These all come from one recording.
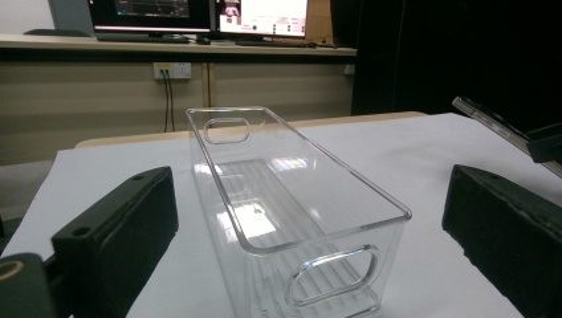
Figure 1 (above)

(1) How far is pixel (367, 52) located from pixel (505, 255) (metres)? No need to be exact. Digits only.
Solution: 1.6
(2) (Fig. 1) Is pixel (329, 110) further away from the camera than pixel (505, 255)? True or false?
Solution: true
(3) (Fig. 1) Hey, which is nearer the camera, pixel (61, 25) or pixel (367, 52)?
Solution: pixel (367, 52)
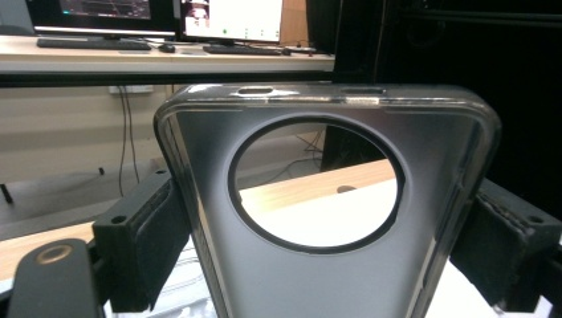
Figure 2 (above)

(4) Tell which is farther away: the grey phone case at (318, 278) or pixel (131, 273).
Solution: grey phone case at (318, 278)
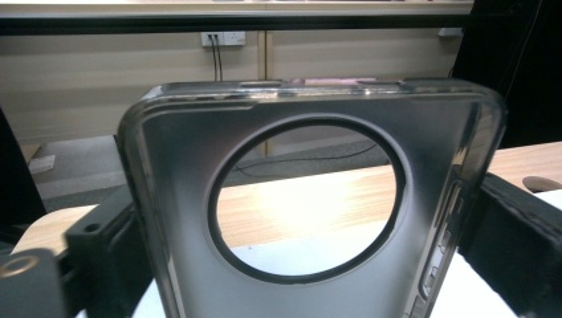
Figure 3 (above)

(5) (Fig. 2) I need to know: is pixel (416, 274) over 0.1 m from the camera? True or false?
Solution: false
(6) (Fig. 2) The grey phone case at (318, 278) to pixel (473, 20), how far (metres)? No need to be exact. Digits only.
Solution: 1.5
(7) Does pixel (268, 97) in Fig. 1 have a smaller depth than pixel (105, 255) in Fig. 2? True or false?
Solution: false
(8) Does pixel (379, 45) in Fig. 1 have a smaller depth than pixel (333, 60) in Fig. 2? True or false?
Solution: true
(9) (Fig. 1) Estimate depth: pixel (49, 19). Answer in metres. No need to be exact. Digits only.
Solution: 3.1
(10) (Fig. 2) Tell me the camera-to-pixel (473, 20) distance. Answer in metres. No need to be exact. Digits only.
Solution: 1.2
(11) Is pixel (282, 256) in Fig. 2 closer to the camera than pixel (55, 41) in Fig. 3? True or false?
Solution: true
